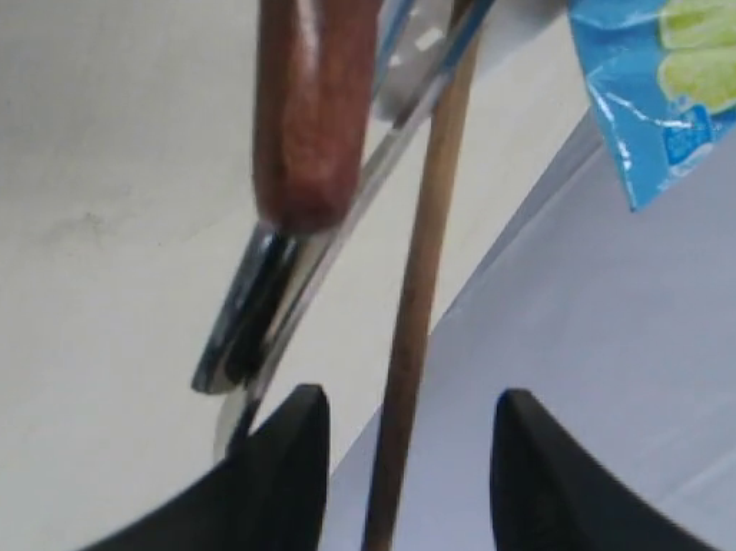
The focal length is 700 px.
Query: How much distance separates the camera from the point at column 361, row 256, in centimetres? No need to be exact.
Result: 33 centimetres.
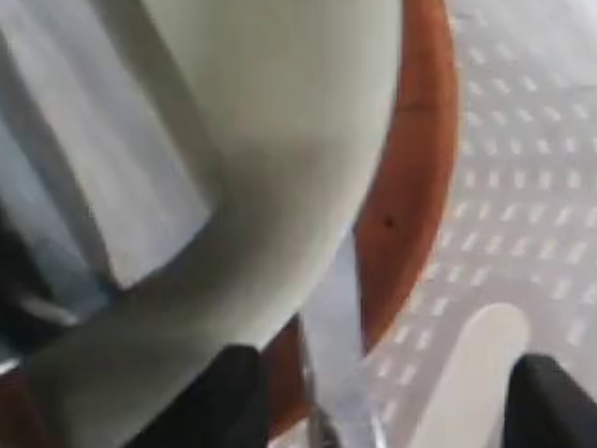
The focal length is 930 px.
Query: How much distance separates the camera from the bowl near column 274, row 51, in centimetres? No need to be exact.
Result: 15 centimetres.
